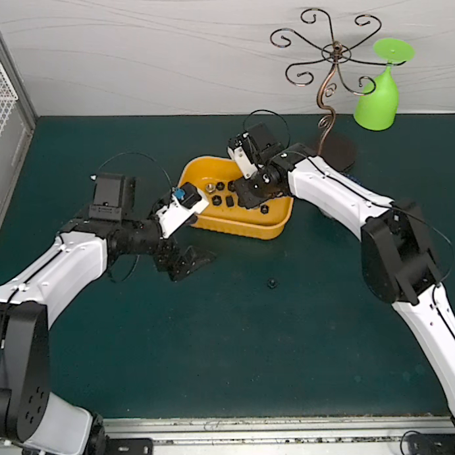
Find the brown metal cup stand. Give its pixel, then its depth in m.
(337, 55), 0.903 m
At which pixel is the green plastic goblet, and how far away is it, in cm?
(378, 110), 95.6 cm
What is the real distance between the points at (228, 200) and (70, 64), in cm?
48.6
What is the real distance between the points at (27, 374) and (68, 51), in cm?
83.1
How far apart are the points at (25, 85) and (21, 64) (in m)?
0.060
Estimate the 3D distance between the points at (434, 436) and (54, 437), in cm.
57.8
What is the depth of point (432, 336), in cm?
66.0
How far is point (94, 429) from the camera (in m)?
0.670
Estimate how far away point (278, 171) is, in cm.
80.7
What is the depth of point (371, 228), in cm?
64.2
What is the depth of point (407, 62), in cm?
86.7
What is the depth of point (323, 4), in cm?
98.6
